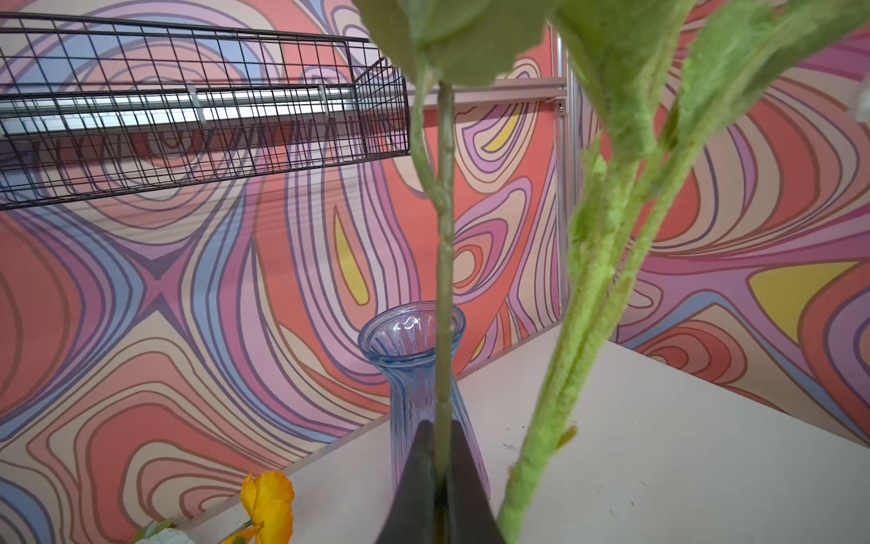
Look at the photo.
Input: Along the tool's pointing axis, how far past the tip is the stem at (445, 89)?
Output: 15 mm
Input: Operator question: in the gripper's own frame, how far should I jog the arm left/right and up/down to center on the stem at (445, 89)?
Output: right: 3 mm / up: 90 mm
